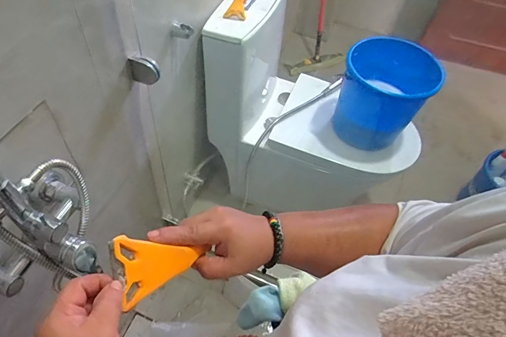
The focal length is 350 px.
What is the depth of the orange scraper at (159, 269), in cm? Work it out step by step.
Edges: (109, 251), (205, 251)
Actual size: about 8.3 cm
Size in the image = 205 - 109 = 96 px
Depth = focal length * actual size / size in the image = 350 * 8.3 / 96 = 30.3 cm
